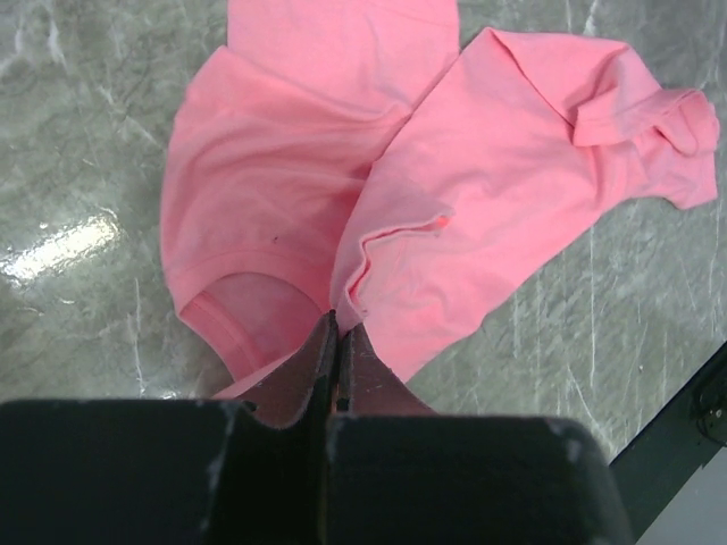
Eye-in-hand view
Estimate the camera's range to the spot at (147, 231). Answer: About 26.8 cm.
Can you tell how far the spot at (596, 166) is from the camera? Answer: About 39.9 cm.
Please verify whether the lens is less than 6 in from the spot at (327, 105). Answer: No.
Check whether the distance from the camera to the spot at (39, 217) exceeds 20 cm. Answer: Yes.
